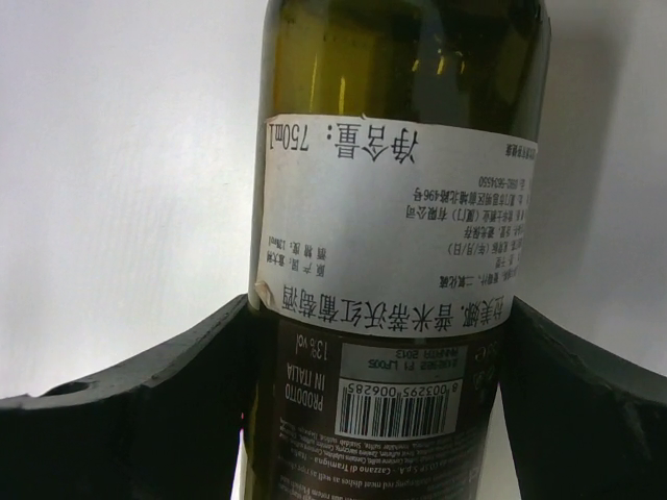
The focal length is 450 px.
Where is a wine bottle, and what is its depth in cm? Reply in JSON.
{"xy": [403, 80], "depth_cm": 8.8}
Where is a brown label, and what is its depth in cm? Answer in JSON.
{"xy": [381, 414], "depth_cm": 9.7}
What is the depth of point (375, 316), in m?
0.094
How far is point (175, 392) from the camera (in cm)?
8.2
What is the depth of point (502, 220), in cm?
10.0
